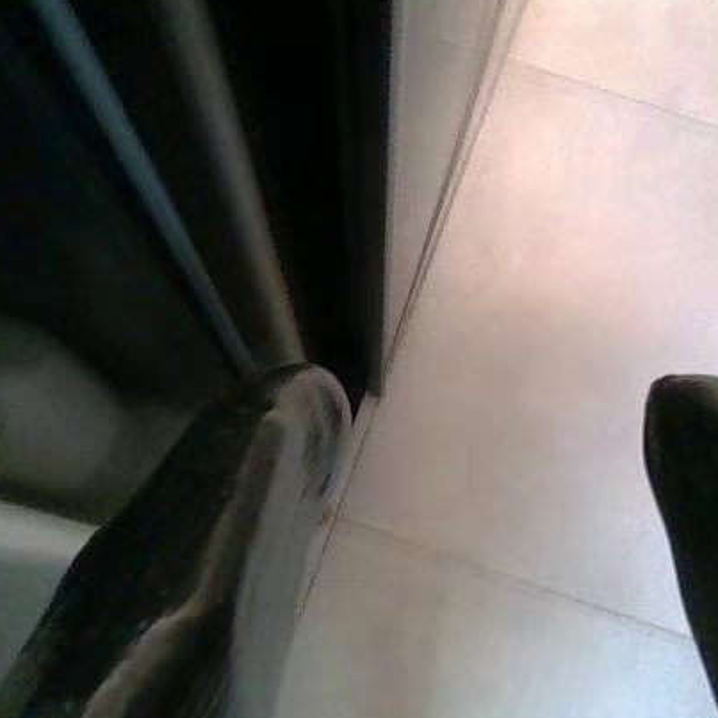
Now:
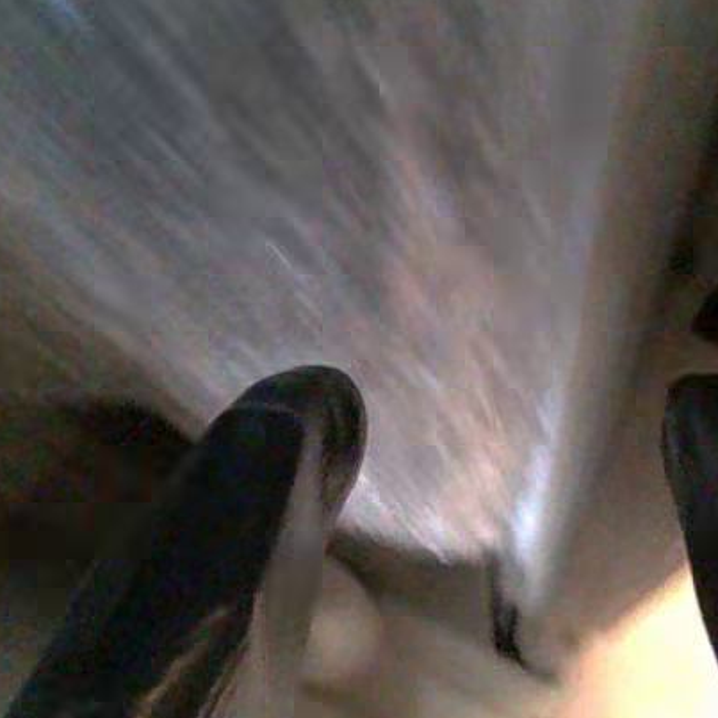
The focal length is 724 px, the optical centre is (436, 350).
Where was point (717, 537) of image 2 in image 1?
on the gripper
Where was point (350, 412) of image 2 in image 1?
on the gripper
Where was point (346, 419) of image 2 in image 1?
on the gripper
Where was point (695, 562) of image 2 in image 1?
on the gripper
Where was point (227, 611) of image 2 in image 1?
on the gripper
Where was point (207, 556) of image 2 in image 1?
on the gripper
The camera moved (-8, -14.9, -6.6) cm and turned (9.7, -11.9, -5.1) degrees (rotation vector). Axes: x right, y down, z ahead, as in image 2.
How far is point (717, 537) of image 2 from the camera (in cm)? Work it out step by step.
In image 1: it moves with the camera, so can't triangulate
Depth ≈ 7.7 cm
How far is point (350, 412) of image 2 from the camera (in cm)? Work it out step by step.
In image 1: it moves with the camera, so can't triangulate
Depth ≈ 10.3 cm
